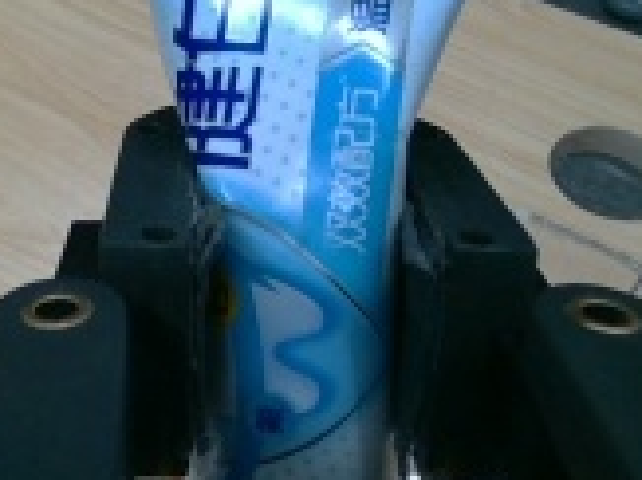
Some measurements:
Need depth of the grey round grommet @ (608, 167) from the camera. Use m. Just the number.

0.370

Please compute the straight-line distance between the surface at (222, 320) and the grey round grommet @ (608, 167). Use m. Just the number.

0.312

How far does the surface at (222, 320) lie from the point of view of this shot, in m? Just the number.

0.088

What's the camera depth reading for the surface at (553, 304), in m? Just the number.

0.078

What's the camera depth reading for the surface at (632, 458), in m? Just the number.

0.062

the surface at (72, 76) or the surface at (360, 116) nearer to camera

surface at (360, 116)

